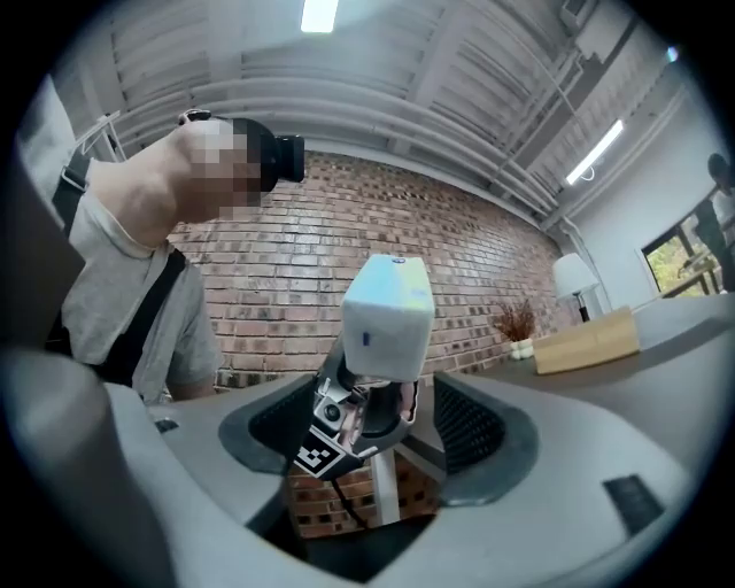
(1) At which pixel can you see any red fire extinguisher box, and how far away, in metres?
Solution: I don't see any red fire extinguisher box in this image.
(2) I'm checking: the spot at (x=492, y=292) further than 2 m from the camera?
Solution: no
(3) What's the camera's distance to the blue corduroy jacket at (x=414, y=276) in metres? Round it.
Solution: I can't find the blue corduroy jacket in this picture.
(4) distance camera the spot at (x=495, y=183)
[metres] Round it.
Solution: 1.39 m
